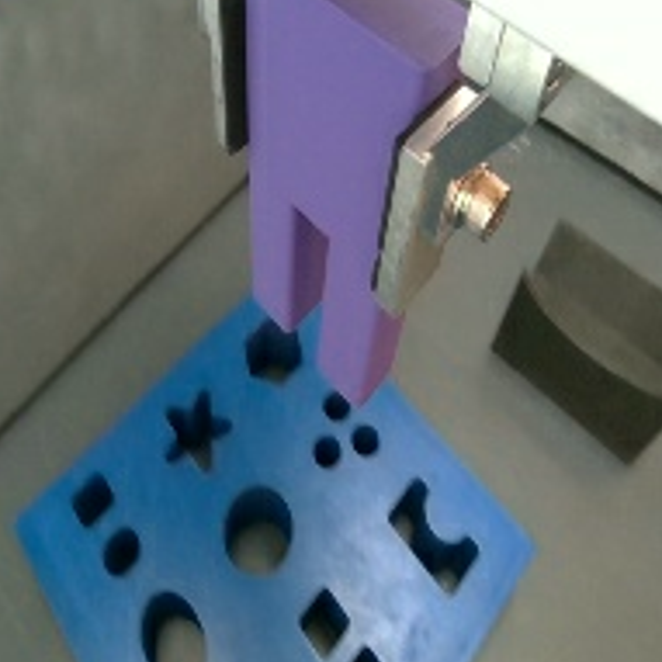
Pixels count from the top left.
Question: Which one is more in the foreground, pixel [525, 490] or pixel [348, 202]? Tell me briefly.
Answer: Measured from the camera, the closer of pixel [525, 490] and pixel [348, 202] is pixel [348, 202].

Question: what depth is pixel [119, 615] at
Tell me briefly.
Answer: The range from the camera to pixel [119, 615] is 30 cm.

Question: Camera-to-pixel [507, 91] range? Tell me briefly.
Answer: Along the camera's viewing axis, pixel [507, 91] is 9 cm out.

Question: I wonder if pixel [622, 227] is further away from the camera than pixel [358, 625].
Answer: Yes.

